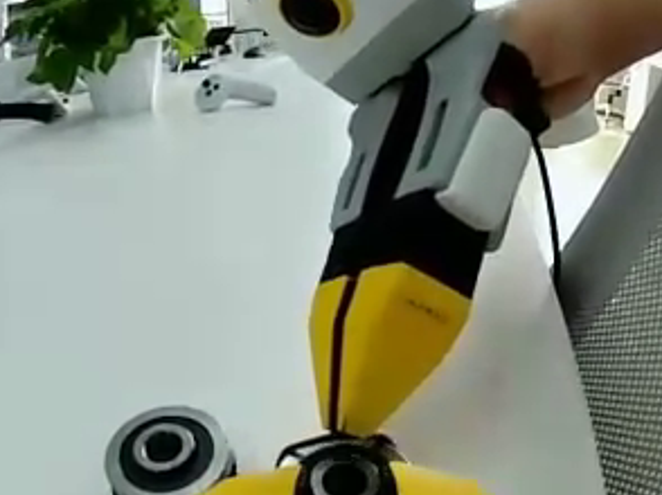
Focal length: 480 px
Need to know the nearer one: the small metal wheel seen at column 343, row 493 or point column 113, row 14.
small metal wheel seen at column 343, row 493

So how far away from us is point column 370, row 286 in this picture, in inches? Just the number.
5.0

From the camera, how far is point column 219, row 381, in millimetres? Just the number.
186

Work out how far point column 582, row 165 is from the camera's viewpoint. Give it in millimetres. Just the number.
3175

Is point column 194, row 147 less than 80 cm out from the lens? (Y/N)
Y

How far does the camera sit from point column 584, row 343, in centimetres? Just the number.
21.5

